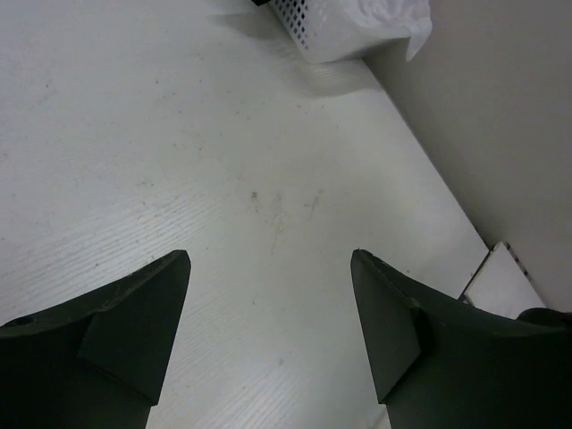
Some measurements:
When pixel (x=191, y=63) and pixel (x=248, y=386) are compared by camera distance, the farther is pixel (x=191, y=63).
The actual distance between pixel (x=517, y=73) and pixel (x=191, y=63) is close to 48.4 cm.
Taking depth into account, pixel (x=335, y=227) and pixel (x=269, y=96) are 19.3 cm apart.
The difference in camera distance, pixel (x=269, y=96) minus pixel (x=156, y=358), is 34.3 cm.
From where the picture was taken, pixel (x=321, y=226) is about 42.0 cm away.
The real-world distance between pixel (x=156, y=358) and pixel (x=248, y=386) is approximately 21.3 cm.
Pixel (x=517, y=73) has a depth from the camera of 52.8 cm.
